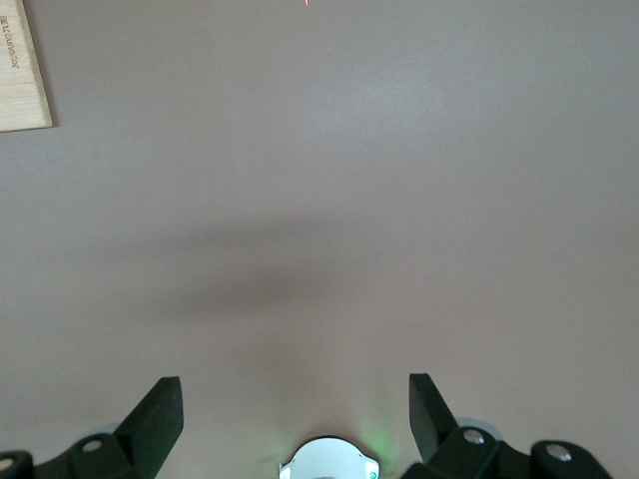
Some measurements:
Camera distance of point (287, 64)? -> Around 57.8 cm.
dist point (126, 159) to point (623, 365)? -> Estimated: 91.5 cm.
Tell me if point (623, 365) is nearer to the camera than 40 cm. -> No.
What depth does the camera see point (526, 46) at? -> Roughly 56.2 cm from the viewpoint.
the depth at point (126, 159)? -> I'd say 61.6 cm.
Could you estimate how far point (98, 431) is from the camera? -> 73.6 cm from the camera.
